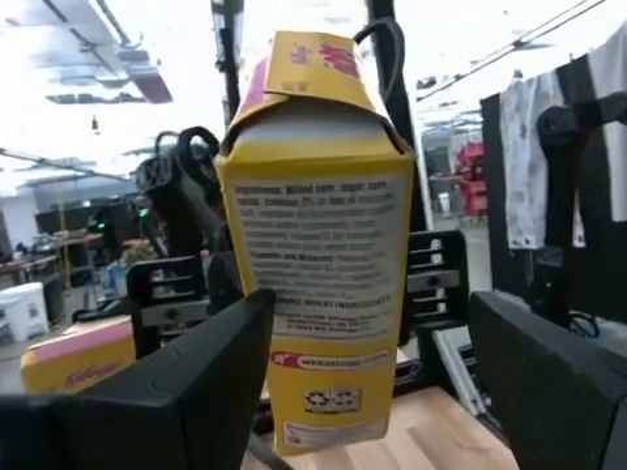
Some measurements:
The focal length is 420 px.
<question>Give the depth of the surface at (15, 22) relative to the camera. Measure in cm. Tell me briefly.</question>
<answer>406cm, roughly.</answer>
<question>Depth of the surface at (149, 272) from the viewer in cm? Tell me briefly.</question>
<answer>Approximately 23cm.</answer>
<question>The surface at (9, 261) is how far from the surface at (149, 272) in cm? Tell me briefly.</question>
<answer>Estimated: 613cm.</answer>
<question>Tell me the distance from the camera to the surface at (418, 48). Measure in cm. Tell me briefly.</question>
<answer>Depth: 491cm.</answer>
<question>Can you tell how far the surface at (9, 261) is from the camera in cm? Answer in a sentence.</question>
<answer>It's 522cm away.</answer>
<question>From where this photo was taken, how far away is the surface at (88, 162) in cm? Answer in a sentence.</question>
<answer>The surface at (88, 162) sits about 540cm away.</answer>
<question>Pick the farther one: the surface at (105, 111) or the surface at (397, 170). Answer in a sentence.</question>
<answer>The surface at (105, 111) is further.</answer>
<question>Any idea how far the surface at (15, 22) is from the surface at (418, 48) in cm? Tell me briefly.</question>
<answer>Approximately 409cm.</answer>
